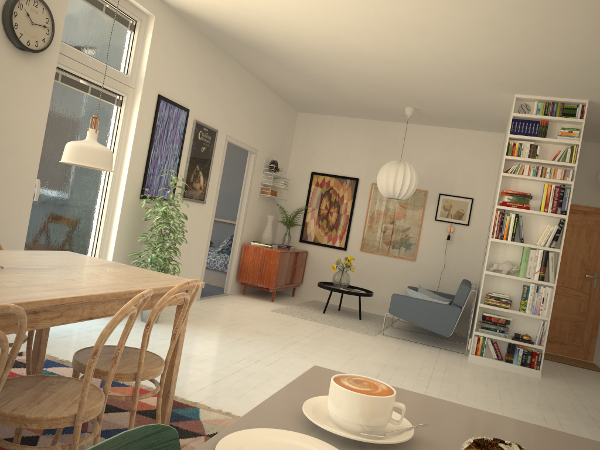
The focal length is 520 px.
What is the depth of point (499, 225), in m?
5.637
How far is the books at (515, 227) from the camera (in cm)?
558.9
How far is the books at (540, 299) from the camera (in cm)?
549.2
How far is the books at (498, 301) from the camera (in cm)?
559.4
